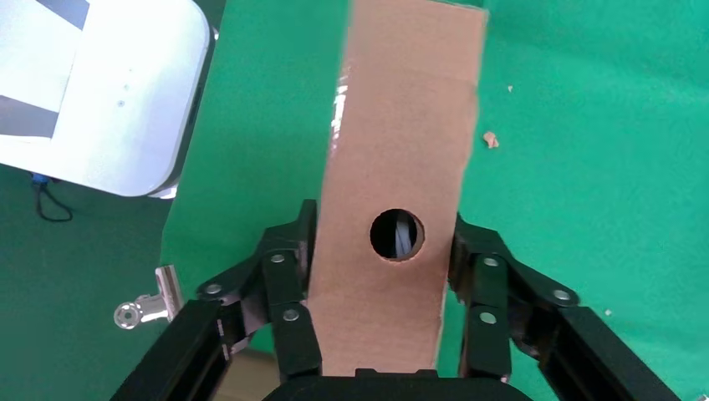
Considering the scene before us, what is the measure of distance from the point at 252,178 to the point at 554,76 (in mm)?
317

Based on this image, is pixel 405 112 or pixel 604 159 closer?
pixel 405 112

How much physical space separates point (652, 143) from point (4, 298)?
1655 mm

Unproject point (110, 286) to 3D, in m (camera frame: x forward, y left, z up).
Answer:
(1.128, 0.768, -0.255)

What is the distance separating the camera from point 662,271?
1.141 ft

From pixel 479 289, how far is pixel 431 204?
0.128ft

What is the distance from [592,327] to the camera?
9.2cm

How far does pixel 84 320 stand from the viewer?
113.1 cm

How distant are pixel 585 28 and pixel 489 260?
0.353 meters

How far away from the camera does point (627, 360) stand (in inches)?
3.25

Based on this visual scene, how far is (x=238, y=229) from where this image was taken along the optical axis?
37.1cm

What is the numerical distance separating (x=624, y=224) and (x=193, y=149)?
1.427ft

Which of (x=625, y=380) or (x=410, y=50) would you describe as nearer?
(x=625, y=380)

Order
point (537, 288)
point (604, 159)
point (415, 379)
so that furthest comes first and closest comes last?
point (604, 159), point (537, 288), point (415, 379)

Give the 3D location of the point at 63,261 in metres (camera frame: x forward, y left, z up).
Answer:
(1.139, 0.927, -0.178)

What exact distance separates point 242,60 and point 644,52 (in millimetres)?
397

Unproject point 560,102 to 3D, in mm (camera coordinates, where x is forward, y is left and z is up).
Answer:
(354, -199, 100)

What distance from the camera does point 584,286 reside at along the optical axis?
350mm

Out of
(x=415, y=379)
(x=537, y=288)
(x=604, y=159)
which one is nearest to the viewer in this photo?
(x=415, y=379)

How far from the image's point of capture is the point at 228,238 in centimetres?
37.2

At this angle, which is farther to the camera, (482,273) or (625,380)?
(482,273)

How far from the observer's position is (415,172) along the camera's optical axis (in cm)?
13.4

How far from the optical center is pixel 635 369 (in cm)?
8.0
